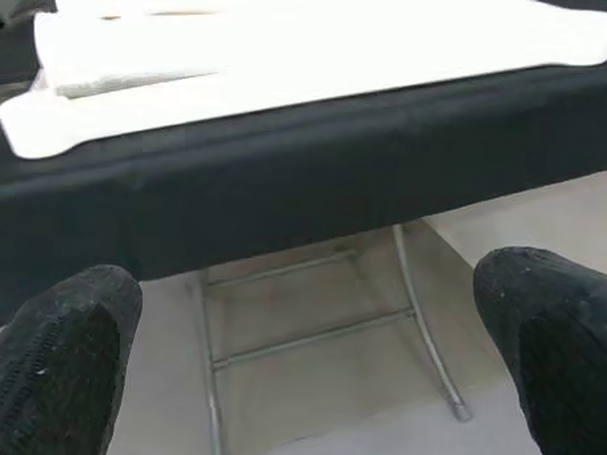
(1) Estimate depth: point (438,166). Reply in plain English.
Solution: Somewhere near 43.6 centimetres.
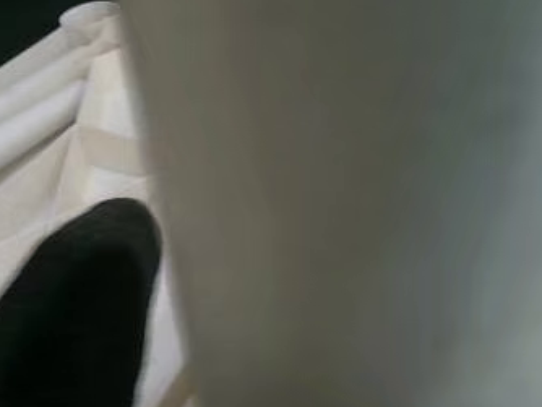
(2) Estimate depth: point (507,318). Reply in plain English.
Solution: Somewhere near 6.0 centimetres.
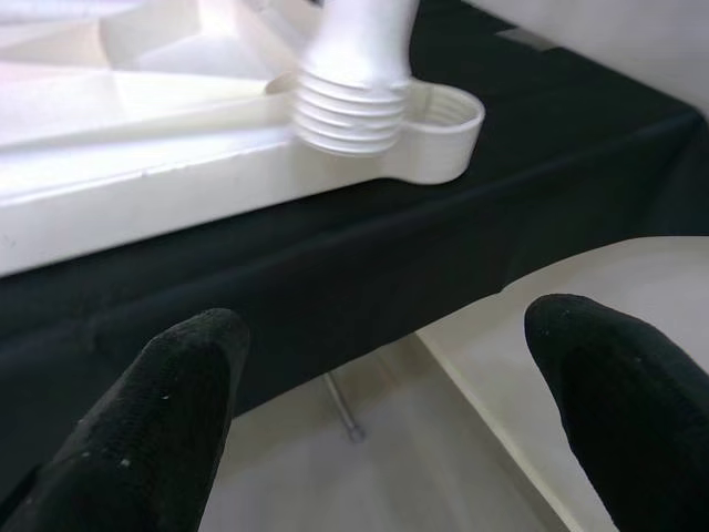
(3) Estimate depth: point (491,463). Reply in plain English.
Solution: Somewhere near 84.6 centimetres.
